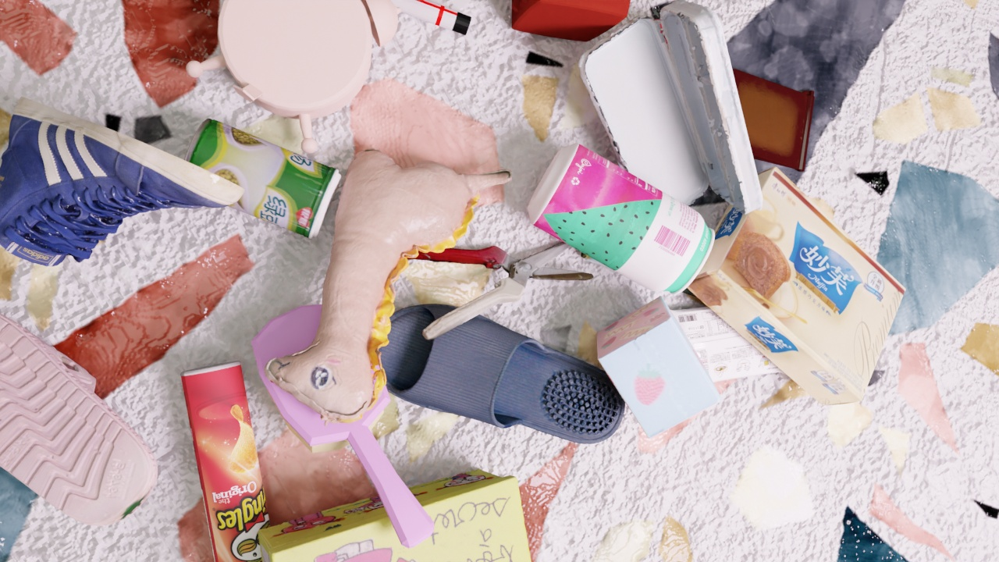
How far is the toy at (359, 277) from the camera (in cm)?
62.3
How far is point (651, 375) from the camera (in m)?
0.648
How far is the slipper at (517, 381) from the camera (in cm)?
67.0
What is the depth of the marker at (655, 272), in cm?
74.2
